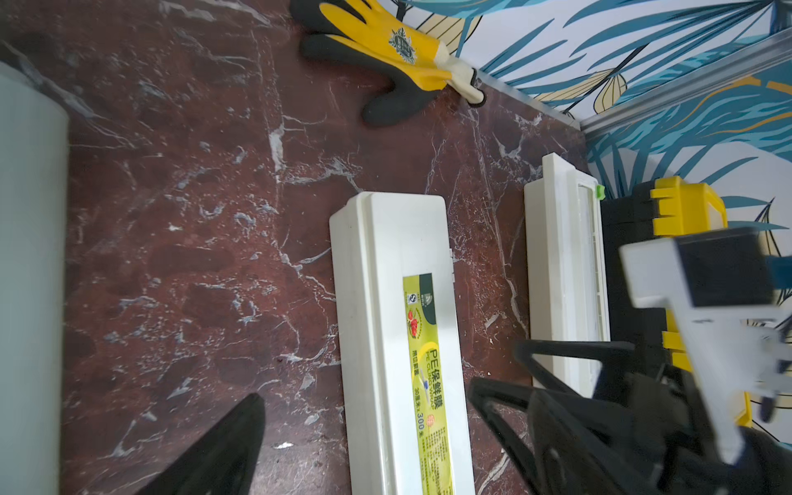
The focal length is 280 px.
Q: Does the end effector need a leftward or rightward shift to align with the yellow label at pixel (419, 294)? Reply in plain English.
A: Easy: right.
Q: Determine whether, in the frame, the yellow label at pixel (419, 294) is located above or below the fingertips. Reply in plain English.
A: The yellow label at pixel (419, 294) appears above the fingertips in the frame.
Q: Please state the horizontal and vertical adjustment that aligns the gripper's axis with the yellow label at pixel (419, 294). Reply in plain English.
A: Go 1.9 cm to the right and 4.2 cm down.
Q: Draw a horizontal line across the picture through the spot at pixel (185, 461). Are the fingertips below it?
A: No.
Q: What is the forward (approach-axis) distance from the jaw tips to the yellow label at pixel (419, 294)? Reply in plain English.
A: Something like 11.6 cm.
